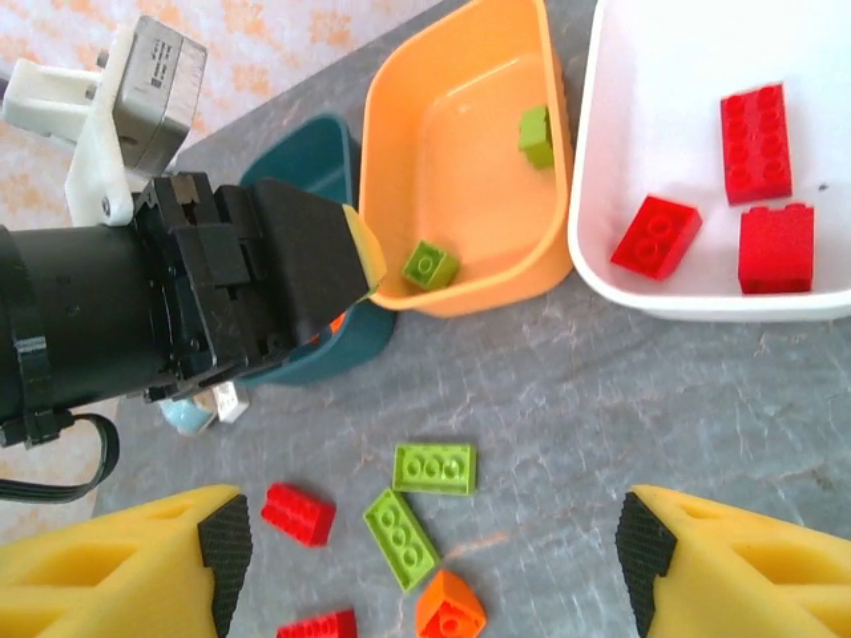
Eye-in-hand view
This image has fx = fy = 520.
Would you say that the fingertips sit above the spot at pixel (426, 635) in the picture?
yes
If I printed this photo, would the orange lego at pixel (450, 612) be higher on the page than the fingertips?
no
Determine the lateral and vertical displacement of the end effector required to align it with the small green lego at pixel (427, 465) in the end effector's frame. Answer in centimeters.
left 0.3 centimetres and down 18.4 centimetres
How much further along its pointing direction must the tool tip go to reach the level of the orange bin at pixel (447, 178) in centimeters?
around 38.5 centimetres
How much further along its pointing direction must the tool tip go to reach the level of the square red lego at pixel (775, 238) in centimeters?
around 18.3 centimetres
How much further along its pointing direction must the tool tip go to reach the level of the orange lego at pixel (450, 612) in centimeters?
around 13.4 centimetres
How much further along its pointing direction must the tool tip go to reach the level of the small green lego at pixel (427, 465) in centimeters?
around 21.5 centimetres
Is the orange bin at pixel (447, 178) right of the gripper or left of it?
right
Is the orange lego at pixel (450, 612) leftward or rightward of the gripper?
right
